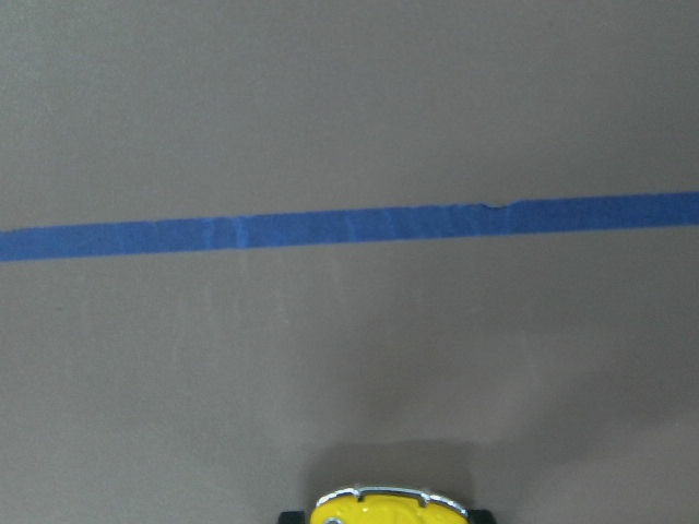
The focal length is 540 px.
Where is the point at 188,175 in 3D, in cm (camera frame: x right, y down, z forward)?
(-6.6, -2.7, 16.8)

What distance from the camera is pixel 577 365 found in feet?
0.534

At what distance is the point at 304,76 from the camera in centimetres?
16.5

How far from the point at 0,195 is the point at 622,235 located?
197mm

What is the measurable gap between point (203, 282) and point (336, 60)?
0.264 feet

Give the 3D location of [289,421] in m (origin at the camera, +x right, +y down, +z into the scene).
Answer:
(-0.034, 0.051, 0.169)

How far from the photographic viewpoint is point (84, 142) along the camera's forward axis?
0.557 ft

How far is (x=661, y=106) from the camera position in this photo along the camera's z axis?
158 millimetres

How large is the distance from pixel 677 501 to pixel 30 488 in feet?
0.681

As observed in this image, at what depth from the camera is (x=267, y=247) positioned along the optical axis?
0.548ft

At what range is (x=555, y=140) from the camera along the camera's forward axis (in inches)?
6.32

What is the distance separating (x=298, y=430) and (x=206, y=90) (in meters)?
0.111

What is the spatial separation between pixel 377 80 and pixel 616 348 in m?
0.109

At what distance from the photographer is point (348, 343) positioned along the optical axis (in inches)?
6.55

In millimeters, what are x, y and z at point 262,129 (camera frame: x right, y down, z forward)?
(-42, -41, 166)

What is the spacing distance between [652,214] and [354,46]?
10.3 cm

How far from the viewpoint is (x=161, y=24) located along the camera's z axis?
16.7 centimetres

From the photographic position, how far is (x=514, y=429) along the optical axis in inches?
6.48
